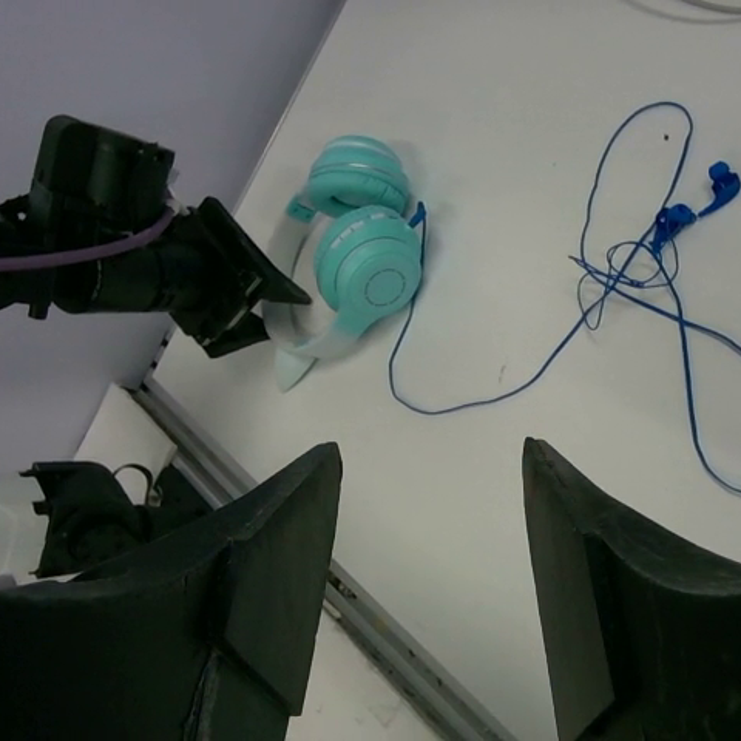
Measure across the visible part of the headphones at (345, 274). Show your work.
Real size ~ 18.4 cm
Edge pixels: (325, 358), (379, 141)
Size in the image = sqrt((379 - 325)**2 + (358 - 141)**2) = 224 px
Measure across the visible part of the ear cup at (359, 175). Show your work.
Real size ~ 7.7 cm
Edge pixels: (310, 178), (405, 173)
Size in the image = sqrt((405 - 310)**2 + (178 - 173)**2) = 95 px
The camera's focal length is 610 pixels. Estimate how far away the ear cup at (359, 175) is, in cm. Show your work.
Distance from the camera = focal length * real size / size in the image = 610 * 7.7 / 95 = 49.4 cm
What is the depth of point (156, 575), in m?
0.07
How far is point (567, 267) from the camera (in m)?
0.42
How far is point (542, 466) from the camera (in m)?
0.12
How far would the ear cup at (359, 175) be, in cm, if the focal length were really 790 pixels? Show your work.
Distance from the camera = focal length * real size / size in the image = 790 * 7.7 / 95 = 64.0 cm
